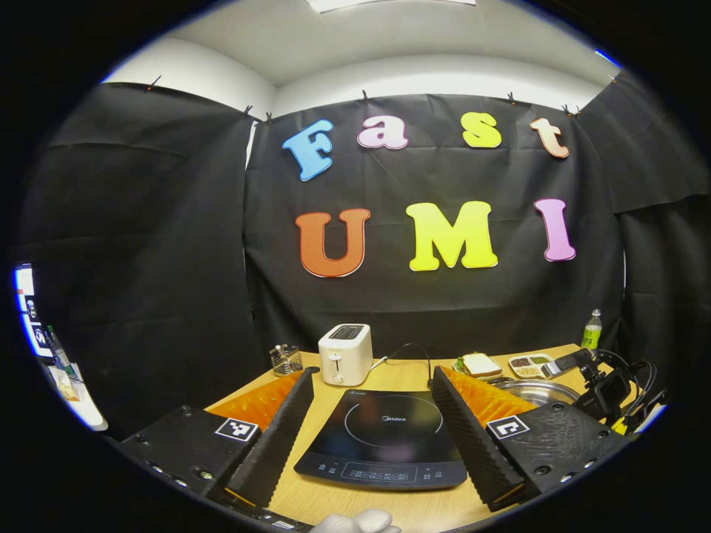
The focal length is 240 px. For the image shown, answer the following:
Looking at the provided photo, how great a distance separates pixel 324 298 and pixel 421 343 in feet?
1.375

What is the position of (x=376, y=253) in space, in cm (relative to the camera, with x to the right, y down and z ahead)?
(7.9, -5.5, 88.5)

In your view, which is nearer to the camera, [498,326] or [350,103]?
[498,326]

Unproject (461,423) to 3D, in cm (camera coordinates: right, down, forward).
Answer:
(4.7, 8.4, 7.9)

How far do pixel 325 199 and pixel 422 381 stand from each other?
83.8 cm

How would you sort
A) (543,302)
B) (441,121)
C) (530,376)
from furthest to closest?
(441,121) → (543,302) → (530,376)

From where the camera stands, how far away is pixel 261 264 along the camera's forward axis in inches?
37.85

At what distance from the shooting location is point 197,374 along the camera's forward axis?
662mm

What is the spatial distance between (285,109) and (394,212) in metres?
0.999

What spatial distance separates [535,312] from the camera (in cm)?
70.5

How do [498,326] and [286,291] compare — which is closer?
[498,326]

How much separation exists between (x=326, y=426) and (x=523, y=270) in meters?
0.857

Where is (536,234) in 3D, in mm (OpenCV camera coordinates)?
(696, -148, 714)

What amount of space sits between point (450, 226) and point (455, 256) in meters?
0.128

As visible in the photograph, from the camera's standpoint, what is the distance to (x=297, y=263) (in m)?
0.944

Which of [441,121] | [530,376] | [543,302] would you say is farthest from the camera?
[441,121]

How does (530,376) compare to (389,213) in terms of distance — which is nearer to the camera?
(530,376)

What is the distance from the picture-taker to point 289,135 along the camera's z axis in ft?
3.233

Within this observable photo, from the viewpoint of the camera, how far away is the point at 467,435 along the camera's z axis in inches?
2.65

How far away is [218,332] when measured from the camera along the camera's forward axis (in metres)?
0.790

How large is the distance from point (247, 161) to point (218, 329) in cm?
90.3

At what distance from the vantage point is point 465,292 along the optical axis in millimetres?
793

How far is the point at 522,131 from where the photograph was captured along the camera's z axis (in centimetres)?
71.1
